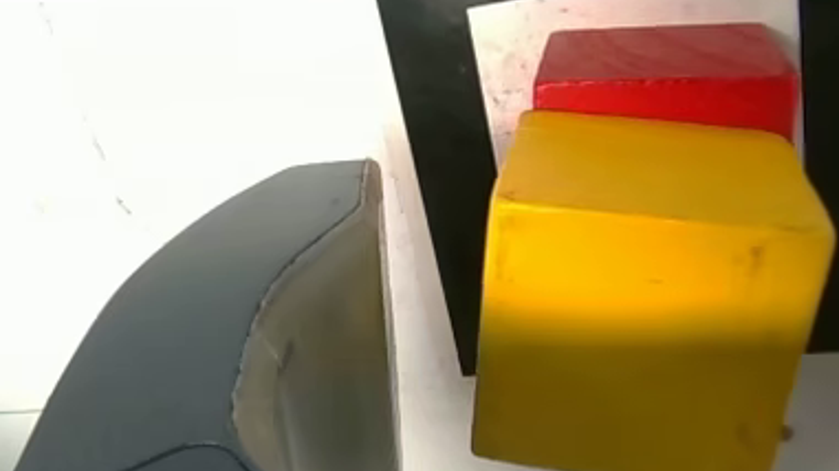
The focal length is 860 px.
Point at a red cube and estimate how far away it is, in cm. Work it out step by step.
Pixel: (694, 73)
Edges: (544, 54), (798, 85)
Apparent size = √((798 - 544)² + (85 - 54)²) = 256 px
Physical size ≈ 4.3 cm
Distance from the camera = focal length × physical size / apparent size = 860 × 4.3 / 256 = 14.4 cm
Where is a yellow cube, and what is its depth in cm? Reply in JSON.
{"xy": [699, 348], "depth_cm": 10.7}
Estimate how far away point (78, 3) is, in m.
0.195
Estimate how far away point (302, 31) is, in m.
0.185
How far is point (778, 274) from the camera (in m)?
0.103
